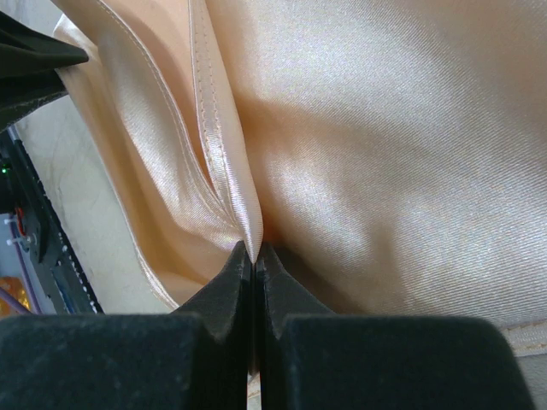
Operator: Need depth of the surface at (169,202) from the camera. I need it in inches. A rough figure will do. Answer in JSON.
Robot: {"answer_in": 6}
Operator: Estimate the camera's range to the surface at (242,71). I need it in inches. A rough figure will do. Answer in JSON.
Robot: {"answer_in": 6}
Operator: how far away is the surface at (336,164) from the camera in this shot
I need it in inches. A rough figure will do. Answer in JSON.
Robot: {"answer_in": 5}
Operator: What's the distance from my viewpoint to the napkin at (402,154) (inches)? A rough figure will do. Answer in JSON.
Robot: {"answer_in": 4}
